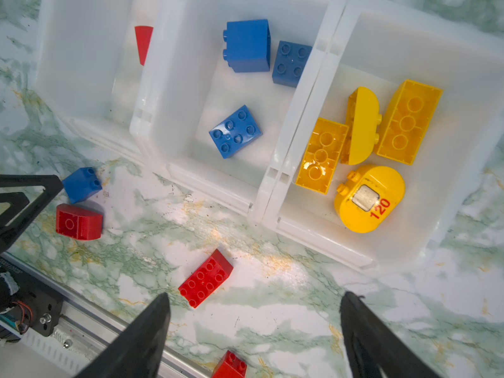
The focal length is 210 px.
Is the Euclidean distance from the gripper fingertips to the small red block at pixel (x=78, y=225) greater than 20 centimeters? Yes
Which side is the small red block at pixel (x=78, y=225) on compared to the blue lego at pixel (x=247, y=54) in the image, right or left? left
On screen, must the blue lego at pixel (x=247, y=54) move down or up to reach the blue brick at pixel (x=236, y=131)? down
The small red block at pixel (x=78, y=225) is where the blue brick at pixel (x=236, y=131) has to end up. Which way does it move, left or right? left
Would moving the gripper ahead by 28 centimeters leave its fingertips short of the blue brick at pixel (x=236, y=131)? No
